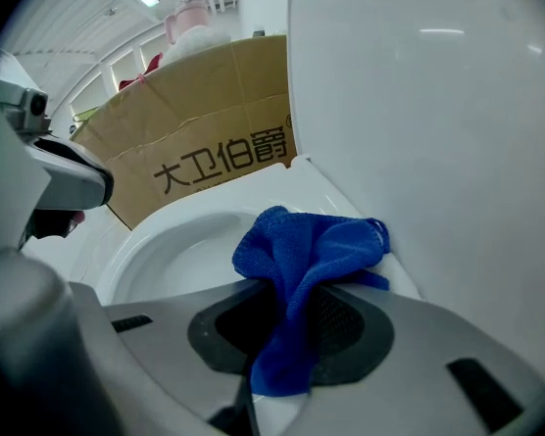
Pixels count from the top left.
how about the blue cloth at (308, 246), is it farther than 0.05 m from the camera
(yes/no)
Yes.

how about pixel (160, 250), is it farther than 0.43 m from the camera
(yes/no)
No.

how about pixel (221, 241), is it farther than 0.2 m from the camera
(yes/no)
Yes.

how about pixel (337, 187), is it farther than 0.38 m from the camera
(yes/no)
No.

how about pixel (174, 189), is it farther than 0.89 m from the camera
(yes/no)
No.

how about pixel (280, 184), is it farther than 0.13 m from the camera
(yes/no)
Yes.

